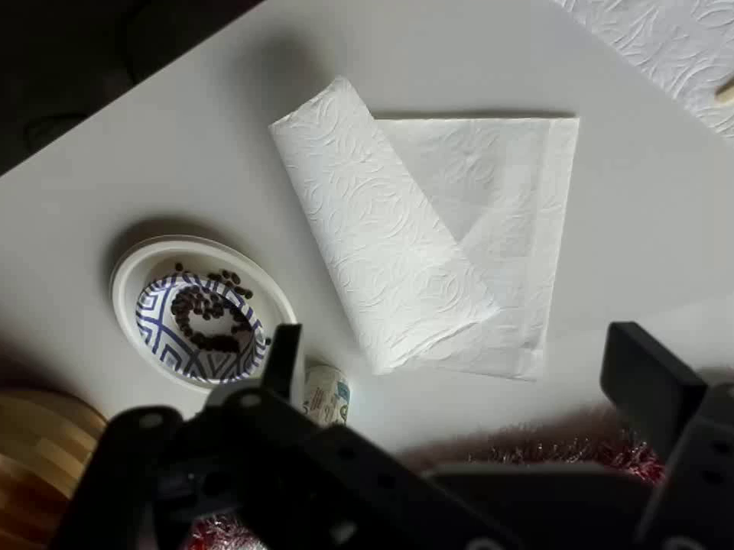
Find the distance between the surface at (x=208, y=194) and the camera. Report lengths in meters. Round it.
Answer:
The surface at (x=208, y=194) sits about 0.56 meters away.
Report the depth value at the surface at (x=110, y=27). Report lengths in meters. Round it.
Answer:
Estimated at 1.32 meters.
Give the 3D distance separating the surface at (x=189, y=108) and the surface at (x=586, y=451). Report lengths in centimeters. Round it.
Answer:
I get 56 centimeters.
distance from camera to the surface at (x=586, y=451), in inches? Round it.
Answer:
25 inches, roughly.
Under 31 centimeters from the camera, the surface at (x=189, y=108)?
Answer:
No
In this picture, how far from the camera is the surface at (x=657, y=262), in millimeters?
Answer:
Its depth is about 512 millimeters.
